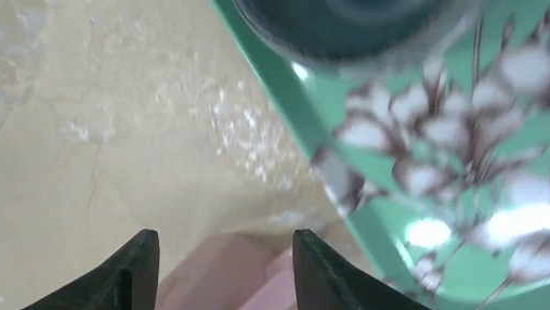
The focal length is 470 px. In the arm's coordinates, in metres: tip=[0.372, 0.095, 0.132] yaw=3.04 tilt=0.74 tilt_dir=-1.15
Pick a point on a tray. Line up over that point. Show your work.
Tray: pixel (500, 182)
Going straight down, the gripper lands at: (307, 174)
Error right in the image ~ 0.086 m
Error up in the image ~ 0.001 m
Image right, in the arm's axes = (cos(yaw), sin(yaw)) = (cos(3.04), sin(3.04)) = (-0.995, 0.101)
Image up, in the arm's axes = (-sin(yaw), cos(yaw)) = (-0.101, -0.995)
Move = error right * image right + error up * image up = 0.086 * (-0.995, 0.101) + 0.001 * (-0.101, -0.995) = (-0.086, 0.008) m
Goal = tip + move = (0.372, 0.095) + (-0.086, 0.008) = (0.286, 0.103) m
Distance to move = sqrt((-0.086)**2 + 0.008**2) = 0.086 m
Lined up already (within 0.02 m)? 0.086 >= 0.02, so no
